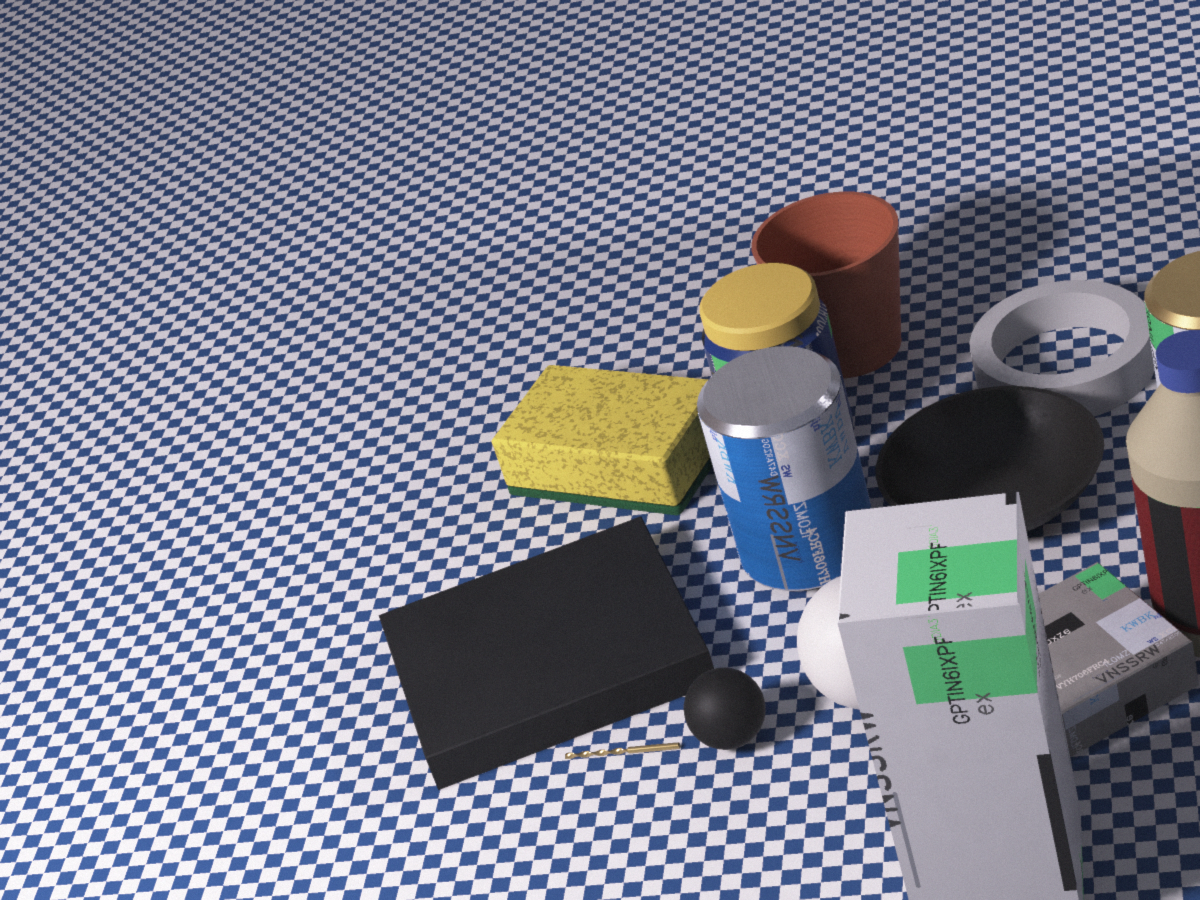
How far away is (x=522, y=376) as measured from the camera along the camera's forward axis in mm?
1531

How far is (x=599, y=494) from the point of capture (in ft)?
4.600

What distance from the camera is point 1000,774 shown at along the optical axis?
40.72 inches

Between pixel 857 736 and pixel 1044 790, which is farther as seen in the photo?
pixel 857 736

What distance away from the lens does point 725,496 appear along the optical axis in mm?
1293

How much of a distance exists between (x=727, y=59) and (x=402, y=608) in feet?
1.976

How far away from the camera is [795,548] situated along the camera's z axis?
128.6cm

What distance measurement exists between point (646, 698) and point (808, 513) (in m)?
0.124

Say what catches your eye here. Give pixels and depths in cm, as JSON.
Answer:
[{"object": "bowl", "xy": [994, 451], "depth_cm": 135.2}]

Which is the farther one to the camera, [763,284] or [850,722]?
[763,284]

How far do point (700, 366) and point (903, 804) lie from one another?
1.600 feet

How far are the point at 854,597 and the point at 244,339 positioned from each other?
737 millimetres

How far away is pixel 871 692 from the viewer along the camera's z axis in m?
1.015

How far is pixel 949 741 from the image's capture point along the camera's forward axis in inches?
40.40

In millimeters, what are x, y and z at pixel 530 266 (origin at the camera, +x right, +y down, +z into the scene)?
(-45, -119, 1629)

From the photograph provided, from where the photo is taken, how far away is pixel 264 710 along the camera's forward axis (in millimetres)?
1342

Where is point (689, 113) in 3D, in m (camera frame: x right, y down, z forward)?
(0.062, -0.232, 1.736)

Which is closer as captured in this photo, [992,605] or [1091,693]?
[992,605]
